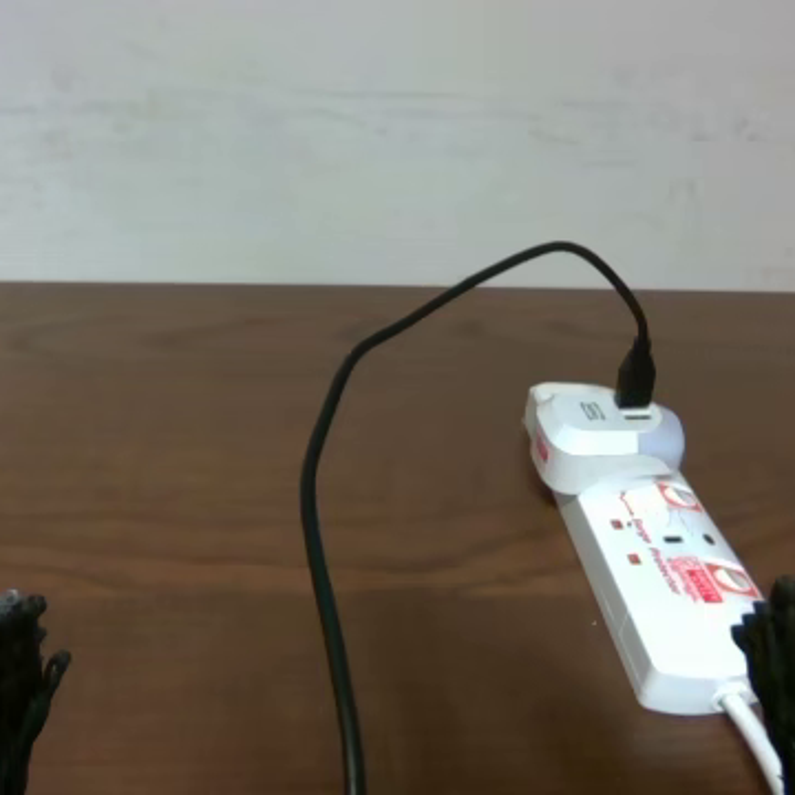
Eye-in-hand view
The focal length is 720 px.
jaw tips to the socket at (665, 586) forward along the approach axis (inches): 6.6
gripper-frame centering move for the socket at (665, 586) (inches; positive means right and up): [4.6, -4.9]
